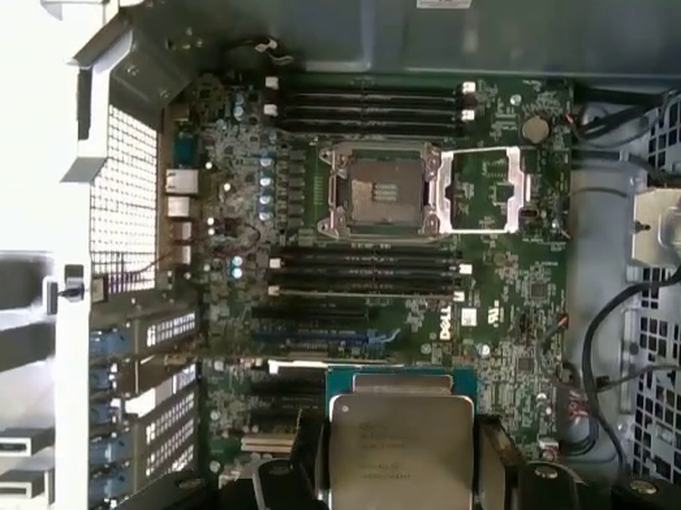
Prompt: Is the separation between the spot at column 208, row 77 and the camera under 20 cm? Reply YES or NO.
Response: NO.

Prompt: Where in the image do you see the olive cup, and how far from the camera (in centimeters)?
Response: I don't see the olive cup anywhere in the frame.

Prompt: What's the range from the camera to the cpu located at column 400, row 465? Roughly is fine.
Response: Around 15 cm.

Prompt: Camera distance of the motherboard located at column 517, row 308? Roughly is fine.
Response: Around 40 cm.

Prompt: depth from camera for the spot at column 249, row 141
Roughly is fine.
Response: Around 41 cm.

